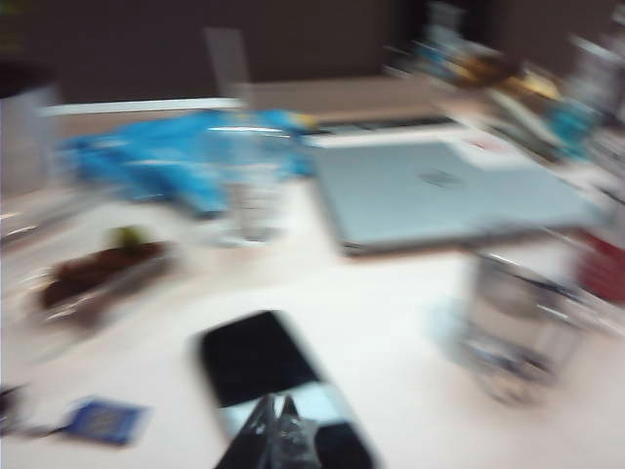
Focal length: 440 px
the mug near x=518, y=323 offset from gripper (L/R): 152 millimetres right
fingertips to the mug near x=518, y=323 along approach axis: 191 millimetres
gripper tip distance to the black phone near x=261, y=364: 264 millimetres
